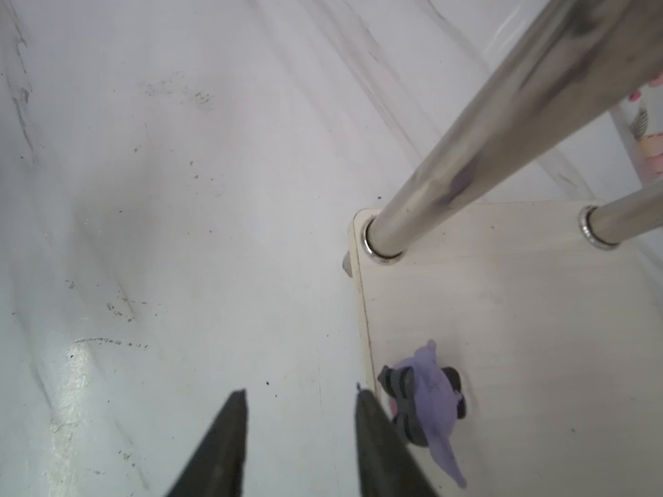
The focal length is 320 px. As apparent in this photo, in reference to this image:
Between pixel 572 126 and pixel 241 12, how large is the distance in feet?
1.139

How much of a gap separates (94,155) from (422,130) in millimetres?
304

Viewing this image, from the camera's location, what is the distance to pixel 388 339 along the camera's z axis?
192 millimetres

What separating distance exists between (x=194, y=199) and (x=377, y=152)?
0.173 metres

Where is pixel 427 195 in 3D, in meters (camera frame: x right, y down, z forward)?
(0.039, -0.021, 0.134)

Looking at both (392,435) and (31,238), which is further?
(31,238)

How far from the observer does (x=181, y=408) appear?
0.216 metres

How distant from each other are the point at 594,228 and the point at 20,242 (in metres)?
0.418

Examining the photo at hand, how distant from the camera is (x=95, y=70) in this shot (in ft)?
0.871

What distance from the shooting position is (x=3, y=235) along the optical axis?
0.216m

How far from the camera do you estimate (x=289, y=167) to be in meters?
0.280

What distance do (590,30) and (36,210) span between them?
0.329m

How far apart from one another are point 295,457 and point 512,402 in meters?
0.141

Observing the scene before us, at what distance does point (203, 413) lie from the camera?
0.716ft

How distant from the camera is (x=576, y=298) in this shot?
0.224 m

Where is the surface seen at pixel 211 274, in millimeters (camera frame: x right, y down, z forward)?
(-96, 19, 242)

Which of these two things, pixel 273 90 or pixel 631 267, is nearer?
pixel 631 267

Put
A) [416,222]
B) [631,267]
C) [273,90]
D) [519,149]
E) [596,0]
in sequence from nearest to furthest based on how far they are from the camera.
[596,0] → [519,149] → [416,222] → [631,267] → [273,90]

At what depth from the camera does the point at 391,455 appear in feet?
0.236

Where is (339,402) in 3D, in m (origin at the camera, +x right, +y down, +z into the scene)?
(0.004, 0.105, 0.239)

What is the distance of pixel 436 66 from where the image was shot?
346 mm

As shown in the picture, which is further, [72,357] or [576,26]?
[72,357]

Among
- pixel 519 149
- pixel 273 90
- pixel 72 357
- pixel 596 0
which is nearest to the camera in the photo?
pixel 596 0
